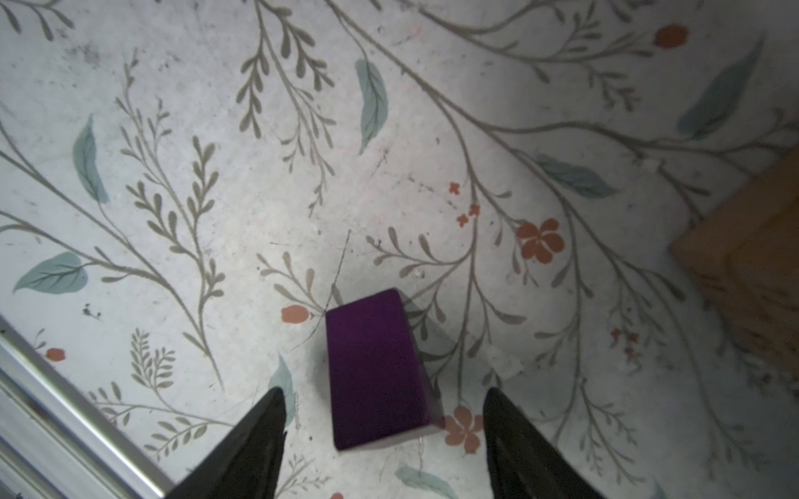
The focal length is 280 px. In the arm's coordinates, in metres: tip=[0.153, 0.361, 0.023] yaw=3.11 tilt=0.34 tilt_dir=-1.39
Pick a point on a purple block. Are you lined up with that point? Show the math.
Purple block: pixel (378, 378)
Spot straight below the gripper: (382, 402)
Error right in the picture ≈ -0.001 m
Error up in the picture ≈ 0.013 m
Picture right, in the arm's axes = (cos(yaw), sin(yaw)) = (cos(3.11), sin(3.11)) = (-1.000, 0.032)
Picture up, in the arm's axes = (-sin(yaw), cos(yaw)) = (-0.032, -1.000)
Move = error right × picture right + error up × picture up = -0.001 × (-1.000, 0.032) + 0.013 × (-0.032, -1.000) = (0.001, -0.013) m
Target = tip + move = (0.153, 0.361) + (0.001, -0.013) = (0.154, 0.348) m
Distance to move = √(0.001² + (-0.013)²) = 0.013 m
Lined up (within 0.02 m)? 0.013 < 0.02, so yes
